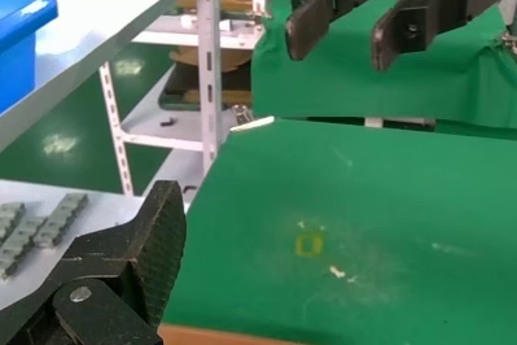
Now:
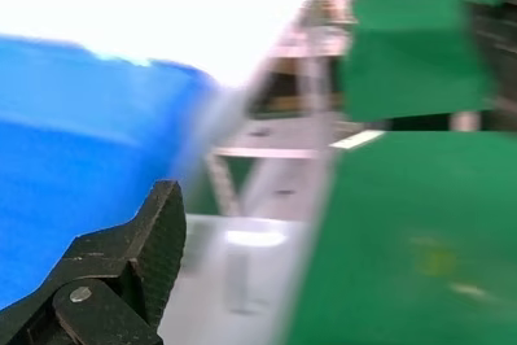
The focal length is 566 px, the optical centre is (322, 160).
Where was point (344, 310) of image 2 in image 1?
[206, 283]
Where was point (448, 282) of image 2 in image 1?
[317, 262]
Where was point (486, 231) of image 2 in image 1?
[363, 218]
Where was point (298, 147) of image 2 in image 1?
[206, 140]
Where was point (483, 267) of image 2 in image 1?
[354, 251]
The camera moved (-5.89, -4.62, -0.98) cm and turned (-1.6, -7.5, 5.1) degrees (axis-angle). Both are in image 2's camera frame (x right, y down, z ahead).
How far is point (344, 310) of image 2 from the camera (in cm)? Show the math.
Same point in image 1: (206, 283)
Lens distortion: small
Corrected for the turn = (206, 283) rotated by (1.6, 7.5, -5.1) degrees = (292, 271)
Parallax in x = 292 − 344 = -52 px
Pixels from centre = 292 − 322 = -30 px
Depth = (focal length × move right − pixels from centre × move ahead) ÷ parallax = (566 × (-5.89) − (-30) × (-0.98)) ÷ (-52) = (-3333.74 − 29.4) ÷ (-52) = -3363.14 ÷ (-52) = 64.7 cm
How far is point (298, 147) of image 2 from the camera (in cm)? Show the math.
Same point in image 1: (206, 140)
Lens distortion: small
Corrected for the turn = (206, 140) rotated by (1.6, 7.5, -5.1) degrees = (279, 132)
Parallax in x = 279 − 298 = -19 px
Pixels from centre = 279 − 322 = -43 px
Depth = (focal length × move right − pixels from centre × move ahead) ÷ parallax = (566 × (-5.89) − (-43) × (-0.98)) ÷ (-19) = (-3333.74 − 42.14) ÷ (-19) = -3375.88 ÷ (-19) = 177.7 cm
